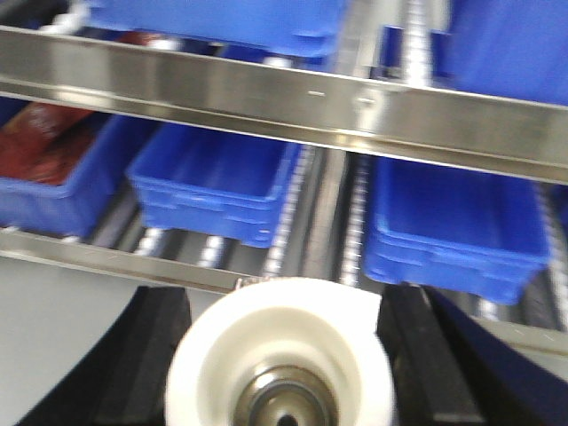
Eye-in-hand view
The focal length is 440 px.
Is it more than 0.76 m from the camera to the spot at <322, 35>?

No.

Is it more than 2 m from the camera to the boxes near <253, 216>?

No.

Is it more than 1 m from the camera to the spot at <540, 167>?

No.

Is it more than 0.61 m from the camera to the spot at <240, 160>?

Yes.

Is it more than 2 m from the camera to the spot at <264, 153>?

No.

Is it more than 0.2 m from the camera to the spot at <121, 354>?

No.

